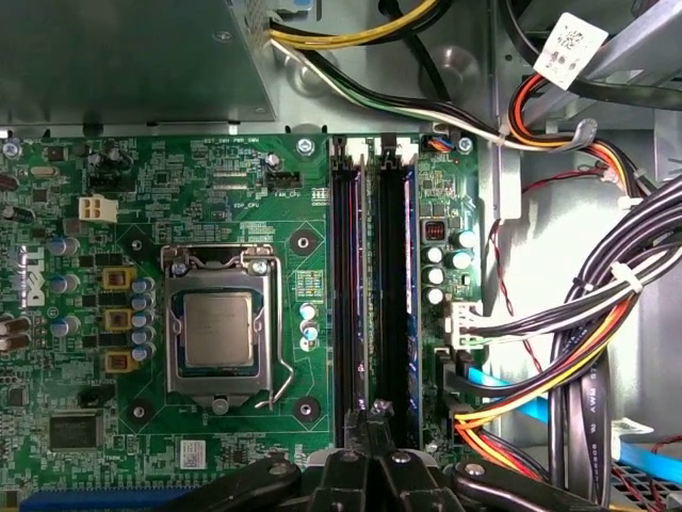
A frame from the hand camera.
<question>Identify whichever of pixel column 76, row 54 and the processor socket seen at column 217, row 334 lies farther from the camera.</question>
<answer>The processor socket seen at column 217, row 334 sits farther back.</answer>
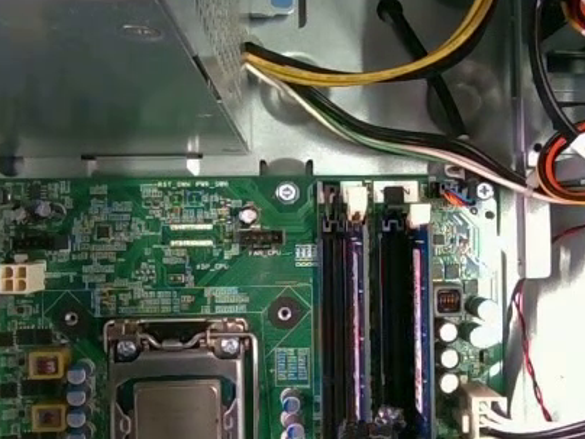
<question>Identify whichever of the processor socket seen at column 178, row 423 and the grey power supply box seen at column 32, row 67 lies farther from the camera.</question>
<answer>The processor socket sits farther back.</answer>
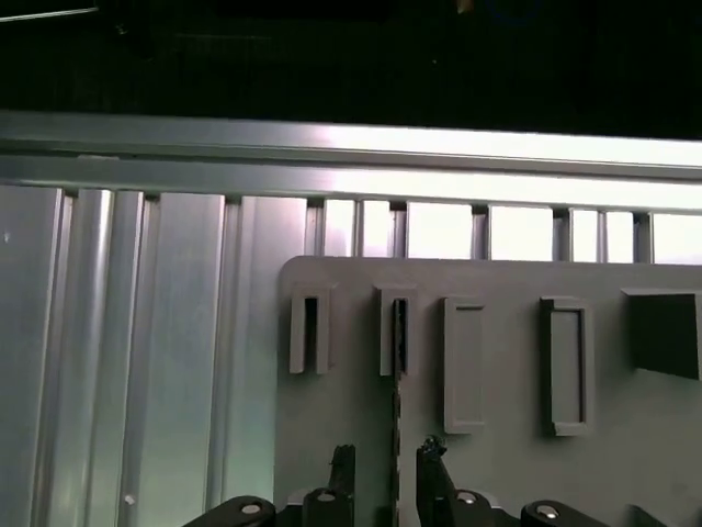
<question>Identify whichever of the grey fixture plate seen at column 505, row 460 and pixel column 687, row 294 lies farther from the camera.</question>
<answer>The grey fixture plate seen at column 505, row 460 sits farther back.</answer>
